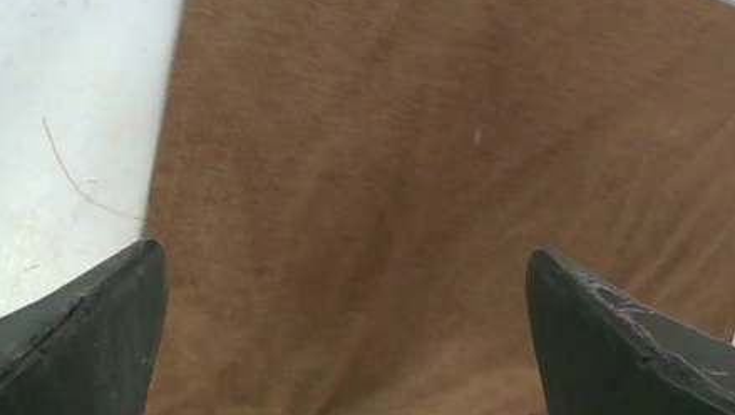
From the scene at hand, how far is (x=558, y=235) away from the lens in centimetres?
41.5

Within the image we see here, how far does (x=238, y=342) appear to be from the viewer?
0.327 m

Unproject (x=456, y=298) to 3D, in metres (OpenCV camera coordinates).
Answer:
(0.048, 0.049, 0.392)

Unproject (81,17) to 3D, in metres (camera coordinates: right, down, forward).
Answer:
(-0.097, -0.064, 0.238)

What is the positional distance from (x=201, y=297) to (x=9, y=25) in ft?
0.439

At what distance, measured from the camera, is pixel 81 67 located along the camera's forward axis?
24.4 centimetres

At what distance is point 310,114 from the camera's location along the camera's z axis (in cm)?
29.9

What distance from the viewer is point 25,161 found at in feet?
0.812

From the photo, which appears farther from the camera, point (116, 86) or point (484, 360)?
point (484, 360)

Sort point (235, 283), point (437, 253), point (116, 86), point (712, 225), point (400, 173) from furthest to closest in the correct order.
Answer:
point (712, 225) → point (437, 253) → point (400, 173) → point (235, 283) → point (116, 86)

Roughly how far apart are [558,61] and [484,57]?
0.048 meters

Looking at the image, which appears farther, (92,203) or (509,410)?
(509,410)

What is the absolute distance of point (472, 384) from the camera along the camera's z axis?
0.430 meters

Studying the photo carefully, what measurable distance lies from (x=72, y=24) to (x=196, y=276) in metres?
0.115

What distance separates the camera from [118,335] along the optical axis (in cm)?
11.9

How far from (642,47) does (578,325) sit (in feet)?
1.026

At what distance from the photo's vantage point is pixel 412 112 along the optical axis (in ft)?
1.069

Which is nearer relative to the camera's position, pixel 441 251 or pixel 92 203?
pixel 92 203

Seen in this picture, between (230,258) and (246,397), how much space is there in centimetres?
7.7

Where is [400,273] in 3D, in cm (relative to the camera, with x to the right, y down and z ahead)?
(1.6, 3.3, 36.3)

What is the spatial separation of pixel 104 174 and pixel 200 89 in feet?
0.156

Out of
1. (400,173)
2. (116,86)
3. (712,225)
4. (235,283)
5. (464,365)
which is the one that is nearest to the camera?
(116,86)

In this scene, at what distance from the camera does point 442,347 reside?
402 mm
